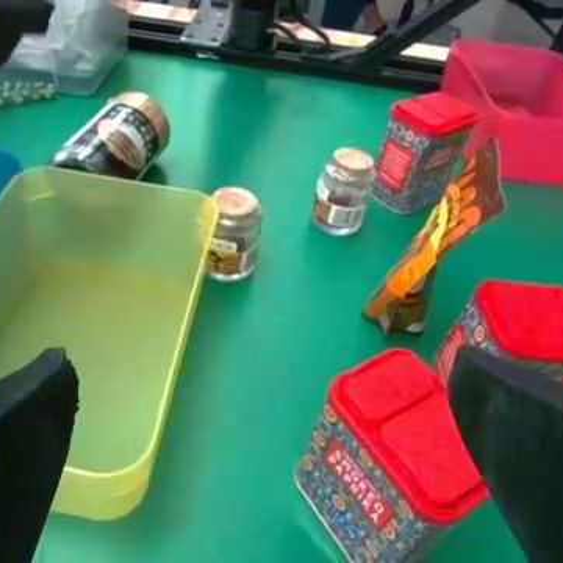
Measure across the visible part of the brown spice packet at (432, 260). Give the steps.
True span ≈ 11.8 cm
Endpoints: (384, 331), (498, 166)
Span in pixels = √((498 - 384)² + (331 - 166)²) = 201 px
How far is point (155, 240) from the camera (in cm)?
33.5
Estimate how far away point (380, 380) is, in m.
0.20
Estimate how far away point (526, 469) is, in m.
0.08
